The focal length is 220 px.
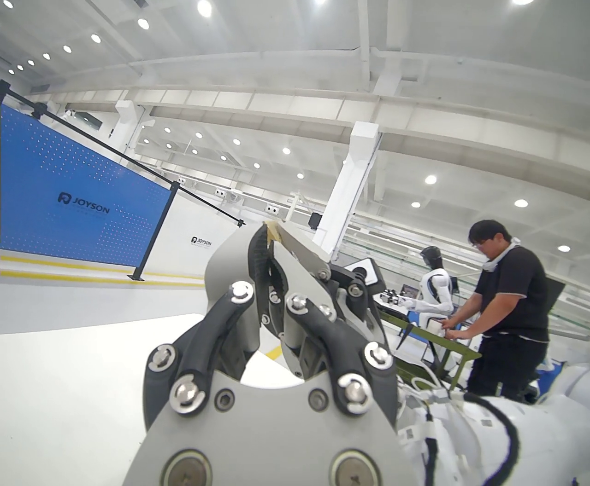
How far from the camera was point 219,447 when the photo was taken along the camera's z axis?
59 mm

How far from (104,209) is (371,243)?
21.432 feet

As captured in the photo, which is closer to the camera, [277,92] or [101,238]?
[101,238]

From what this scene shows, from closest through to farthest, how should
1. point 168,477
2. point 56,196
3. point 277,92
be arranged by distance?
point 168,477 → point 56,196 → point 277,92

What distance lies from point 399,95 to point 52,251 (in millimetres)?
5530

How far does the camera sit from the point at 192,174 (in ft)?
24.764

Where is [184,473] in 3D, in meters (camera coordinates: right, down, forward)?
(-0.025, 0.060, 0.054)

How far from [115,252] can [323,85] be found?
5337 mm

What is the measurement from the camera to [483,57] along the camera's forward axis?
3050 millimetres

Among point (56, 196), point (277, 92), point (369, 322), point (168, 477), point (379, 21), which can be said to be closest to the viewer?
point (168, 477)

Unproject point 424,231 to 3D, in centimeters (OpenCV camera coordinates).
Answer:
(418.9, -41.5, 624.1)

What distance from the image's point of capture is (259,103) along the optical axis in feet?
17.105

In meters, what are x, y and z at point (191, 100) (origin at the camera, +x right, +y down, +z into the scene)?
(-2.353, -3.896, 5.749)

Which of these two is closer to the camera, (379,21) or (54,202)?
(54,202)

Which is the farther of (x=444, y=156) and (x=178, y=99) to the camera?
(x=178, y=99)

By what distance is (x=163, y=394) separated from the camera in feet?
0.240

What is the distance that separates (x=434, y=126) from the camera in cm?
367.5

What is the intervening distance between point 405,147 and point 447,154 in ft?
2.545

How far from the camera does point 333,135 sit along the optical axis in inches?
202.03

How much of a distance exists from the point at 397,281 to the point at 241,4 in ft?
24.686

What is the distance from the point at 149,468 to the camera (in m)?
0.054

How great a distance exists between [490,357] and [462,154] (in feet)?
14.284

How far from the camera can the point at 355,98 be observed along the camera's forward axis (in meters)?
4.325
